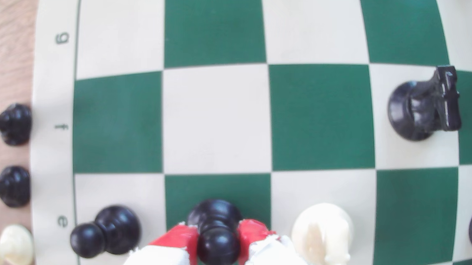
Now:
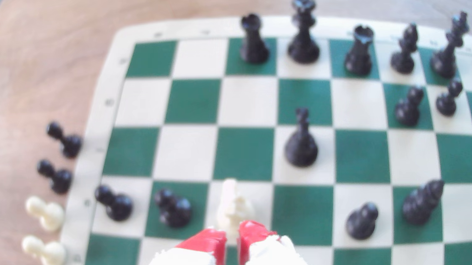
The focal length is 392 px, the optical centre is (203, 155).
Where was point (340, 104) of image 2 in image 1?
[451, 28]
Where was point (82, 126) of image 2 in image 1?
[27, 86]
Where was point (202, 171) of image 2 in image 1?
[254, 153]
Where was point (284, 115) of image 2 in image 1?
[374, 44]
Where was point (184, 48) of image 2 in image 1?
out of view
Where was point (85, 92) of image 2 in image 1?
[23, 25]
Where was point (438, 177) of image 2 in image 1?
out of view
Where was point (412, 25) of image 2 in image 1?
out of view
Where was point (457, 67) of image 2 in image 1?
out of view
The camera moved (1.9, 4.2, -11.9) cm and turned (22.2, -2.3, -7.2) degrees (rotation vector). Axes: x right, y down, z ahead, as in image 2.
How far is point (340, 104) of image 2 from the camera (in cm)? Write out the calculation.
Same point in image 1: (451, 28)
Lens distortion: too large to triangulate
Depth ≈ 24.1 cm
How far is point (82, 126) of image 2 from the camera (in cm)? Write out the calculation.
Same point in image 1: (27, 86)
Lens distortion: too large to triangulate
Depth ≈ 27.6 cm
